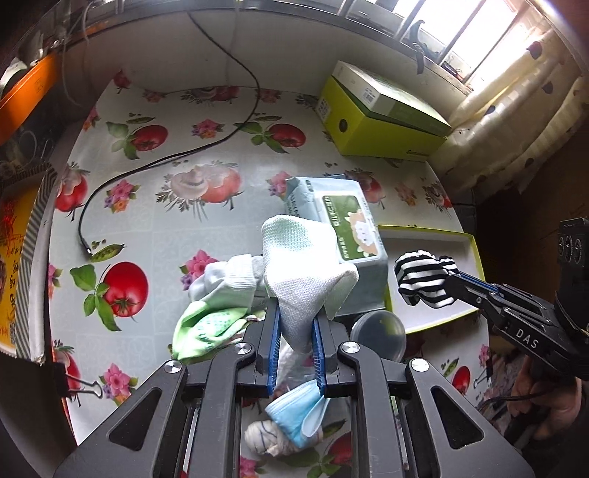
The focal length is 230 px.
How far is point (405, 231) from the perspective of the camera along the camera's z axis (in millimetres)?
327

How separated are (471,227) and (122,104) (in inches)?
44.94

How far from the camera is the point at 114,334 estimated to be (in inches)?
7.43

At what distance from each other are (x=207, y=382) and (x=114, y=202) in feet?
1.010

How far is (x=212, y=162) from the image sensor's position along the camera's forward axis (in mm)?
309

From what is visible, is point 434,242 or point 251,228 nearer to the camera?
point 251,228

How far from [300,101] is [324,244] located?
44.1 cm

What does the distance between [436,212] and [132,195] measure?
1.836 ft

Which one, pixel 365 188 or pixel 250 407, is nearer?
pixel 250 407

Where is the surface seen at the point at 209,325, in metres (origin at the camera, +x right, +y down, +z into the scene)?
(-0.075, 0.071, 0.186)

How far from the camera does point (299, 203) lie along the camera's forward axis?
10.24 inches

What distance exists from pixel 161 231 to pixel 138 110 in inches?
10.86

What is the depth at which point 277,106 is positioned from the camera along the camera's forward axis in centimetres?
40.4

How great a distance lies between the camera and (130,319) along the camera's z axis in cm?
20.2

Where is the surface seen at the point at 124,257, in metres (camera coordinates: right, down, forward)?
(-0.209, 0.013, 0.224)

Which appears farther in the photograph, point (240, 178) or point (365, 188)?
point (365, 188)

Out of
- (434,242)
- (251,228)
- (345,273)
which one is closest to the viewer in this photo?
(345,273)

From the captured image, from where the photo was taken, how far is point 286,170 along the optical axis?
0.338 m

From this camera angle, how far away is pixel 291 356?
186mm

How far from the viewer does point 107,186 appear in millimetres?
244

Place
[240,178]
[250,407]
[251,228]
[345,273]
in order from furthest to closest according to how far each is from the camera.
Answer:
[240,178]
[251,228]
[250,407]
[345,273]

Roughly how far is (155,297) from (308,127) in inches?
15.39

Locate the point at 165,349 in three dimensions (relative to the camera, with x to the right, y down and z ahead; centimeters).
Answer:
(-14.2, 11.4, 20.3)
